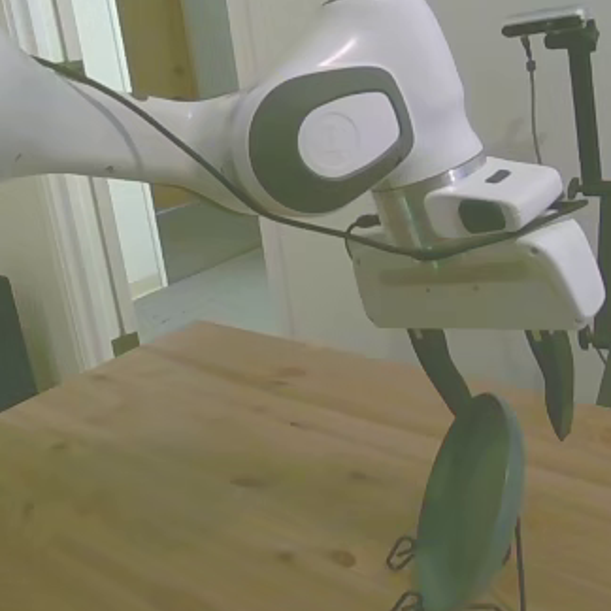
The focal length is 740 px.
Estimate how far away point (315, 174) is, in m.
0.442
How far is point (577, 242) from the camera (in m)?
0.481
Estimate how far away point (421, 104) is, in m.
0.483
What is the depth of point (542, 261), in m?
0.476
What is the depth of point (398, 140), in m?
0.462
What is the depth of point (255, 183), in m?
0.455
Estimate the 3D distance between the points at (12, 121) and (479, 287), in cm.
32.4
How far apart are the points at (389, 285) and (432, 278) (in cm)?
4.5
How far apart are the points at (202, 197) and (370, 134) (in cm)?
16.3
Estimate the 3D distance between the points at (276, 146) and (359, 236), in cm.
18.8
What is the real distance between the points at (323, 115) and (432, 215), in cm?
11.0
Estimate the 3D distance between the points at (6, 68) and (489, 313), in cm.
35.2
